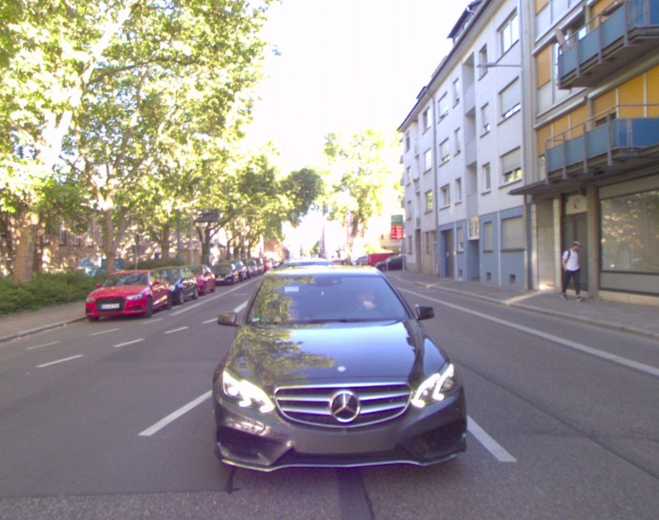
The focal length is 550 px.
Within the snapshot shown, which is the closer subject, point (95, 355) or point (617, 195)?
point (95, 355)

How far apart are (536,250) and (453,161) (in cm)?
1274

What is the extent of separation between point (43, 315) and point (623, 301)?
17.2 metres

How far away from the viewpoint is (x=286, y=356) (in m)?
4.33

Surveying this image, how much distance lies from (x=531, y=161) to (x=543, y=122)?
1504 millimetres

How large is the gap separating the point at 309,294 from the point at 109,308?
1129 cm

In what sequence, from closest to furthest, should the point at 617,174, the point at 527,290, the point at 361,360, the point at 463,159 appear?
the point at 361,360 → the point at 617,174 → the point at 527,290 → the point at 463,159

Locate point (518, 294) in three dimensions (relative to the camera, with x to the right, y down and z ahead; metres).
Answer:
(6.93, 1.29, 20.84)

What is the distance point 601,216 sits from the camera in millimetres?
16726

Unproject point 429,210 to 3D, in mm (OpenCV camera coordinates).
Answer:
(6796, -3434, 39030)

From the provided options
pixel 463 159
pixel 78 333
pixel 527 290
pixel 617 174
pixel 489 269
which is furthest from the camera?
pixel 463 159

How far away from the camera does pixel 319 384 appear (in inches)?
147

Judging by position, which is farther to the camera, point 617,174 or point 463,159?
point 463,159

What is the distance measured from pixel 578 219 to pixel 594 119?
314cm

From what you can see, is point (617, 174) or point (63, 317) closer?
point (617, 174)

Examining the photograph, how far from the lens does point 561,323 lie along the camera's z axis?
13823 mm

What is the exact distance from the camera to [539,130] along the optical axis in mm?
20443

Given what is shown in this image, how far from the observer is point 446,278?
3403 centimetres

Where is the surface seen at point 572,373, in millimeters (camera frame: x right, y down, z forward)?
(3397, 1608, 7978)

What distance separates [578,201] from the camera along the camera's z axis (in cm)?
1821

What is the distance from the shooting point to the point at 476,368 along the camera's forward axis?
27.2ft

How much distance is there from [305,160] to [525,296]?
4417 cm

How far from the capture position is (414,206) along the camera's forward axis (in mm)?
44211
